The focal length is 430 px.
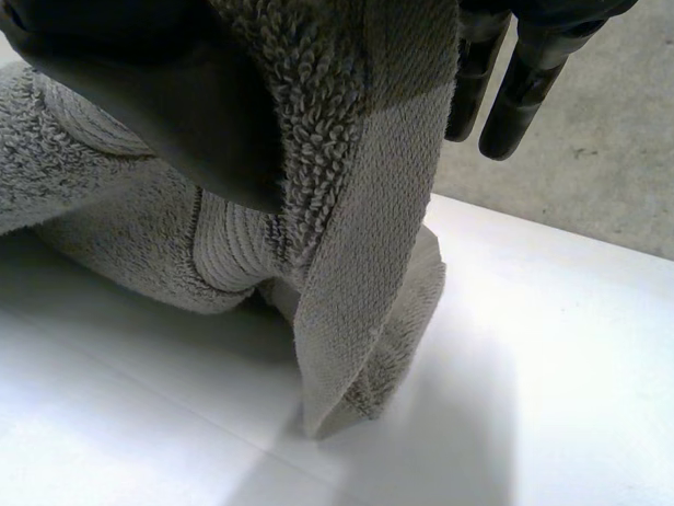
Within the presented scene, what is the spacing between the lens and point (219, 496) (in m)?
0.164

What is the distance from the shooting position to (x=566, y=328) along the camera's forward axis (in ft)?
1.076

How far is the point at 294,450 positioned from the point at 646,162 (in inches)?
23.11

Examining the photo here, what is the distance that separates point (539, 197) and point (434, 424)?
0.492m

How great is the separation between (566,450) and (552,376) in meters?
0.060

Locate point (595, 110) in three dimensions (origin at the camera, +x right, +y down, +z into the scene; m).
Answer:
(0.333, -0.184, 0.555)

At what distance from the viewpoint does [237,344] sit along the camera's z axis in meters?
0.235

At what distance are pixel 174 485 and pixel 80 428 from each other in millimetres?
49

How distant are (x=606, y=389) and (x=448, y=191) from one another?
0.431 meters

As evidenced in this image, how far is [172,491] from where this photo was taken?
163mm

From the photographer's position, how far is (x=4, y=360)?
19.9cm

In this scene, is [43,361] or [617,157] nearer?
[43,361]

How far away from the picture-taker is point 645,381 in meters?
0.284

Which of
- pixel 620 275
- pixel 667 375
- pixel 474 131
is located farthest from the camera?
pixel 474 131

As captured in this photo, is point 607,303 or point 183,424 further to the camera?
point 607,303

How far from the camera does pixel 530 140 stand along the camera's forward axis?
0.595m

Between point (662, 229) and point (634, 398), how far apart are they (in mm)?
408

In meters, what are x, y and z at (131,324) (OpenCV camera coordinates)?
(-0.112, 0.039, 0.232)

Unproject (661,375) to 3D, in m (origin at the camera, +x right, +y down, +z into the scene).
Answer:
(0.221, 0.083, 0.295)

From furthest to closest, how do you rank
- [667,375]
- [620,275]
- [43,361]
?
[620,275] → [667,375] → [43,361]

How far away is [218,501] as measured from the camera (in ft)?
0.533

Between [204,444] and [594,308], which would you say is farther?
[594,308]

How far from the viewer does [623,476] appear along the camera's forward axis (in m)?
0.209
